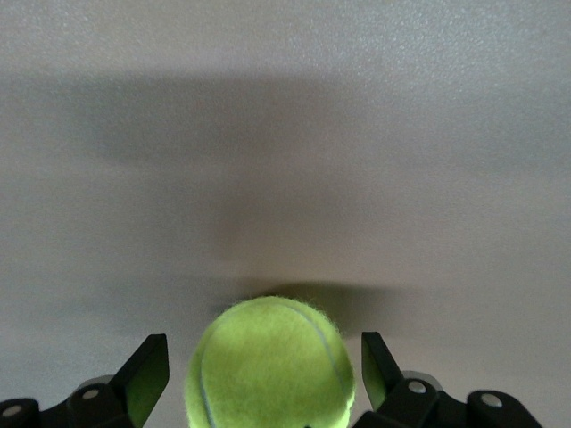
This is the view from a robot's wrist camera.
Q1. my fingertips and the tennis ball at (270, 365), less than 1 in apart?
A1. No

